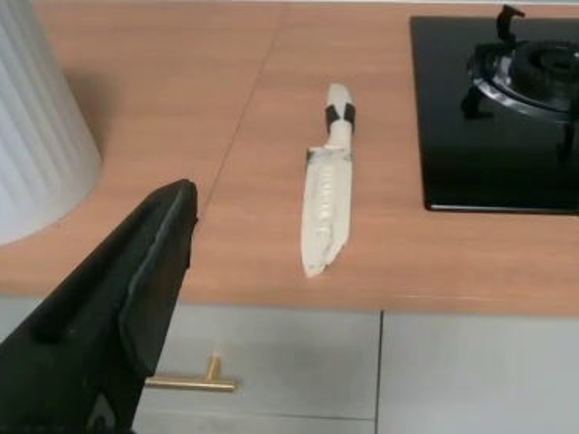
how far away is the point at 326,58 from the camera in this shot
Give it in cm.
Around 65.3 centimeters

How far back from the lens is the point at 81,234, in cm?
Around 46.3 centimeters

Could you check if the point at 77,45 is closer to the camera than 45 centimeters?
No

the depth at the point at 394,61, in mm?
Around 637 millimeters

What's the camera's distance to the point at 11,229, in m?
Around 0.438 meters

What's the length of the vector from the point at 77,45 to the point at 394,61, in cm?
Around 42.5 centimeters

